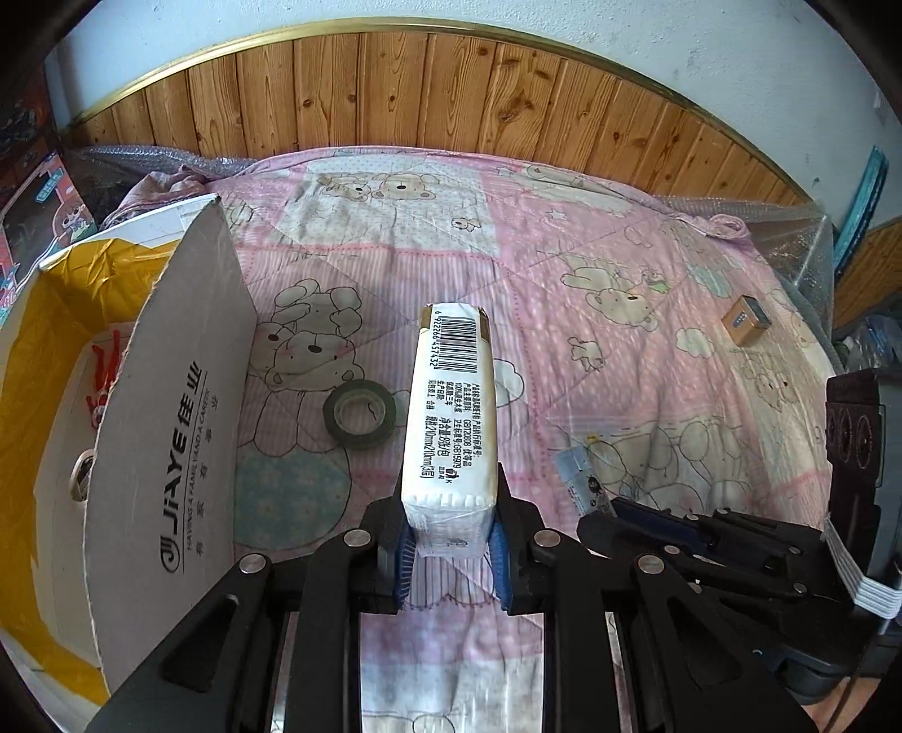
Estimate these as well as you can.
Question: What's the depth to the barcode? Answer in cm.
Answer: 11.1

Question: What's the minimum gripper opening that fits around the barcode? Answer in cm.
Answer: 1.3

Question: Let me check the distance from the barcode @ column 455, row 337 to the small brown box @ column 737, row 322. Answer in cm.
Answer: 43.3

